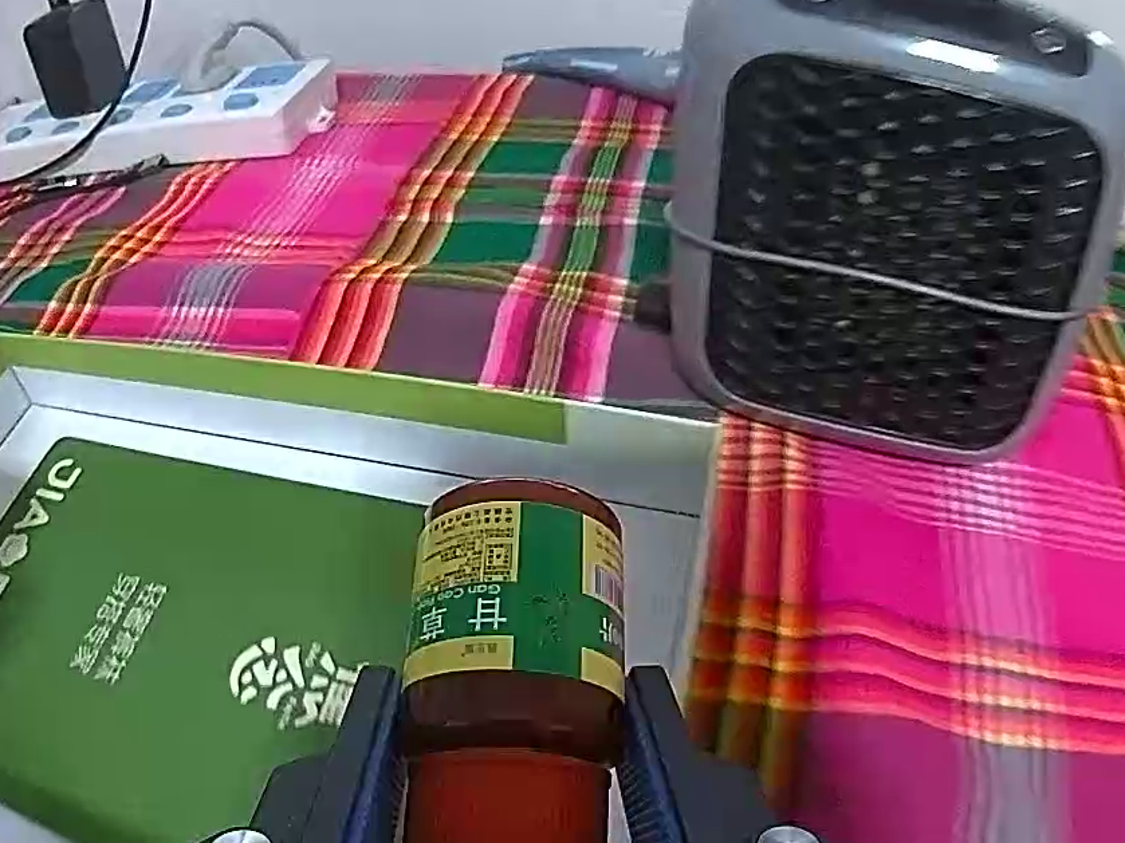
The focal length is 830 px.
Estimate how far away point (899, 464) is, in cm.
22.5
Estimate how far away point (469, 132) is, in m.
0.38
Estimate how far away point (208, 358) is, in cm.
22.1
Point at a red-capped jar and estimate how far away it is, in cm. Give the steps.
Location: (519, 587)
Opposite edges: (405, 685), (622, 689)
Span in pixels = sqrt((622 - 405)^2 + (689 - 685)^2) = 217 px
Real span ≈ 2.8 cm
Distance = focal length * real span / span in pixels = 830 * 2.8 / 217 = 10.7 cm
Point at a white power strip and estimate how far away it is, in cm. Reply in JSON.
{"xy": [258, 114], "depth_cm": 36.7}
